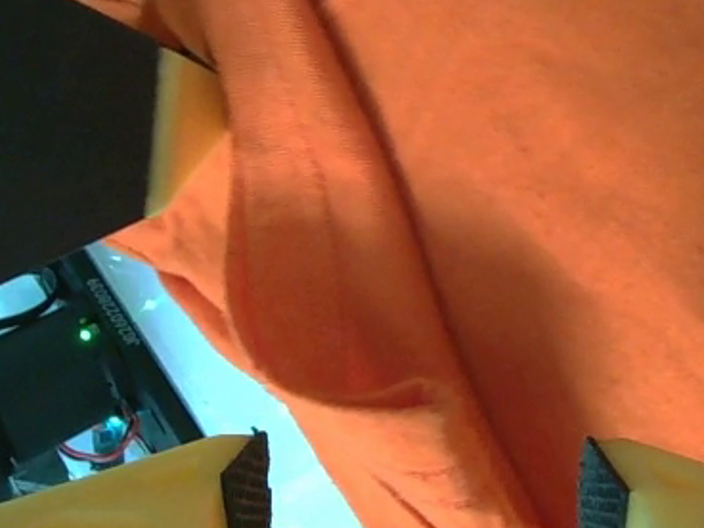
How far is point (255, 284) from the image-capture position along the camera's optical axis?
0.521ft

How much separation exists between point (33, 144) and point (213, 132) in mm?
42

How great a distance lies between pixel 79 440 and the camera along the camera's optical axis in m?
0.396

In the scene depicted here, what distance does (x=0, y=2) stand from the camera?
0.119 metres

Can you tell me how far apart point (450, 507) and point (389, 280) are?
0.042 m

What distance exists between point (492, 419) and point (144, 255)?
13.1 centimetres

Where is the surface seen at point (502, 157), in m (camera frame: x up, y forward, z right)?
(0.016, 0.114, 0.023)

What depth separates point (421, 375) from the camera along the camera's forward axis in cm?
14.0

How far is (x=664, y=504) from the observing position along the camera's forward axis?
7.1 centimetres

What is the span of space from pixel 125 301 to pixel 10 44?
25.9 centimetres

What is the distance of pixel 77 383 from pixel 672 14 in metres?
0.349

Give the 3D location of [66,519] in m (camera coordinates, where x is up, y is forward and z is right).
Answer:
(-0.024, 0.075, -0.027)

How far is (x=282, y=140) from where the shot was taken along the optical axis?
14.8cm

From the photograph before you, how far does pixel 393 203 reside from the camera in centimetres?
14.0

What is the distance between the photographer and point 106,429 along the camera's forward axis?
0.398m

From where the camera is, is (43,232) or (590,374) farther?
(43,232)

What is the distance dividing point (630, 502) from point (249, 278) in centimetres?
10.0

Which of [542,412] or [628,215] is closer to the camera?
[628,215]

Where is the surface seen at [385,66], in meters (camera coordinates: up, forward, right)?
(0.034, 0.128, 0.006)

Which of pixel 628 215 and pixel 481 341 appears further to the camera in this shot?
pixel 481 341

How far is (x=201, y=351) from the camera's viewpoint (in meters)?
0.301

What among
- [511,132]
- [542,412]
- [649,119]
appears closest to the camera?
[649,119]

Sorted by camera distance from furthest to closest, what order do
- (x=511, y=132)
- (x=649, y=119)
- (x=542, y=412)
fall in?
1. (x=542, y=412)
2. (x=511, y=132)
3. (x=649, y=119)
